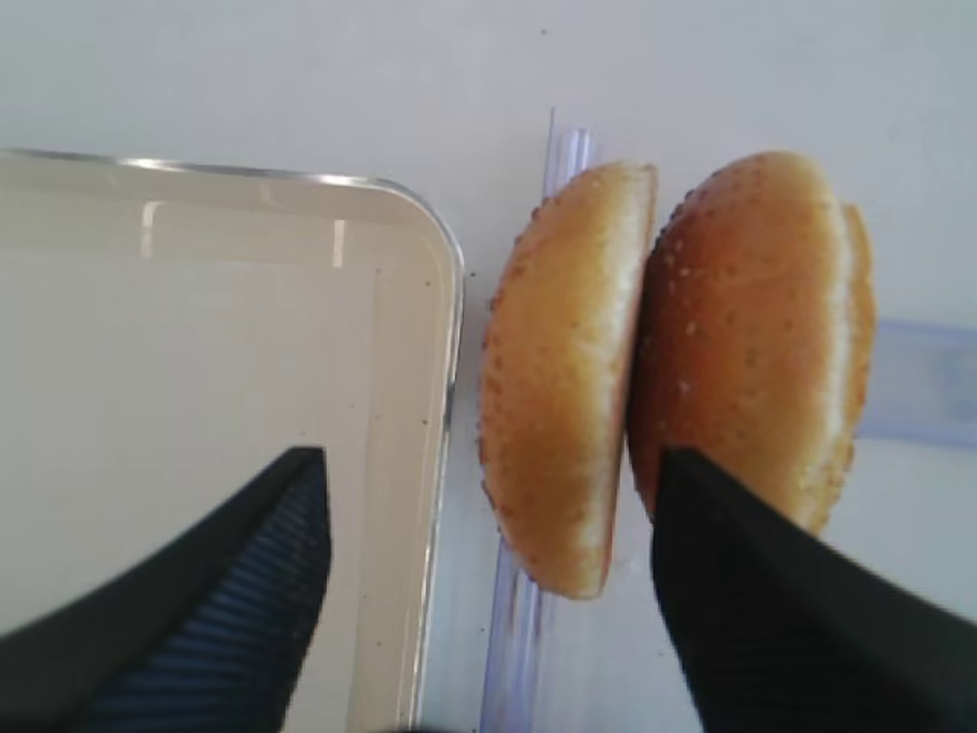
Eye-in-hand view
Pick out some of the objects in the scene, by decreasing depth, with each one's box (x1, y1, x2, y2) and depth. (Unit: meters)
beige tray: [0, 153, 463, 733], 0.246 m
clear plastic tube: [479, 124, 977, 733], 0.209 m
bread bun: [629, 153, 875, 531], 0.130 m
bread bun: [479, 163, 656, 599], 0.127 m

